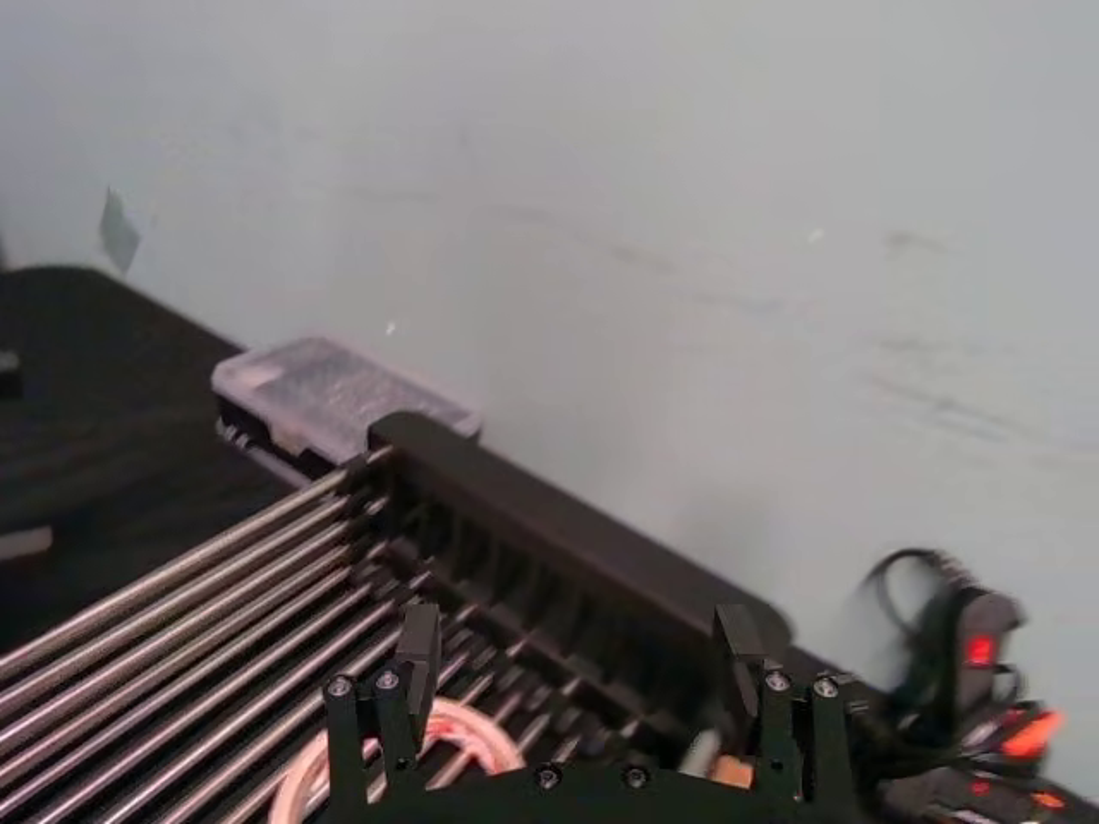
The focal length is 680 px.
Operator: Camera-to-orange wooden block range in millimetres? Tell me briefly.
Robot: Approximately 257 mm.
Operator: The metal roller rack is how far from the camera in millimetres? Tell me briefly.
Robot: About 282 mm from the camera.
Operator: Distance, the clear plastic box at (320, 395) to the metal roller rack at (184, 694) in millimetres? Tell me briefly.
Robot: ~193 mm
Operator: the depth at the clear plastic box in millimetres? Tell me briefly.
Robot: Estimated at 423 mm.
